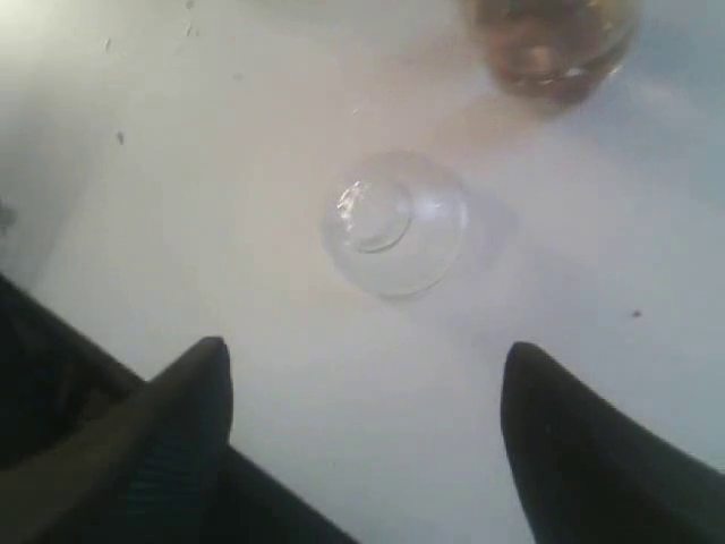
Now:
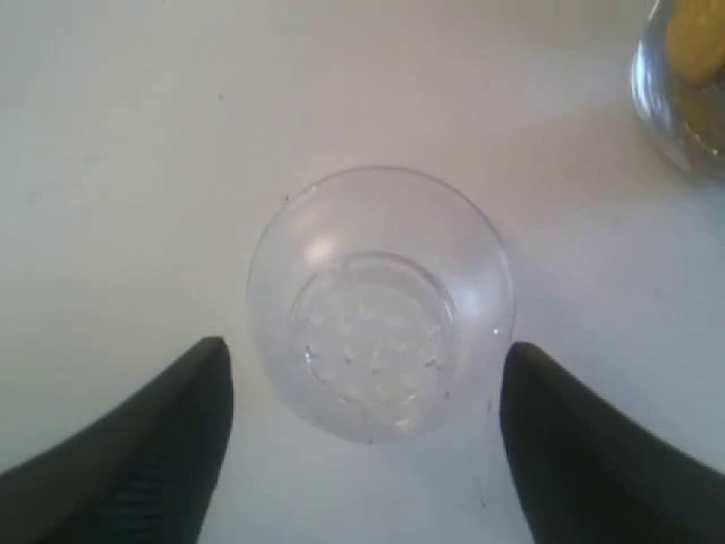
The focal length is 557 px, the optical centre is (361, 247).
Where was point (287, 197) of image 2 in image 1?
[339, 184]
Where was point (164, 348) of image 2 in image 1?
[283, 279]
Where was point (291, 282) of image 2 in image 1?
[346, 229]
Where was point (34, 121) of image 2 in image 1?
[218, 175]
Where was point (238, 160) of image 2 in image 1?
[313, 170]
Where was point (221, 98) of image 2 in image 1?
[303, 142]
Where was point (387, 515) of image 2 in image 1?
[416, 358]
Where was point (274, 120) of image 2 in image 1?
[329, 147]
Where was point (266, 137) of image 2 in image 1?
[326, 156]
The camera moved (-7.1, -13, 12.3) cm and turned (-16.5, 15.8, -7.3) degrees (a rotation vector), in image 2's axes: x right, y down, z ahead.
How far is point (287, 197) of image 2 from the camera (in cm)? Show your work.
Match in image 1: (339, 184)
Lens distortion: small
Without the rotation = (339, 184) rotated by (16.5, -15.8, 7.3) degrees = (191, -11)
Parallax in y = -11 − 197 = -208 px
Pixels from centre = -11 − 247 = -258 px
Depth = (focal length × move down − pixels from centre × move ahead) / parallax = (557 × (-13) − (-258) × 12.3) / (-208) = (-7241 − (-3173.4)) / (-208) = -4067.6 / (-208) = 19.6 cm
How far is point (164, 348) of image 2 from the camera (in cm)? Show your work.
Match in image 1: (283, 279)
Lens distortion: small
Without the rotation = (283, 279) rotated by (16.5, -15.8, 7.3) degrees = (117, 89)
Parallax in y = 89 − 348 = -259 px
Pixels from centre = 89 − 247 = -158 px
Depth = (focal length × move down − pixels from centre × move ahead) / parallax = (557 × (-13) − (-158) × 12.3) / (-259) = (-7241 − (-1943.4)) / (-259) = -5297.6 / (-259) = 20.5 cm
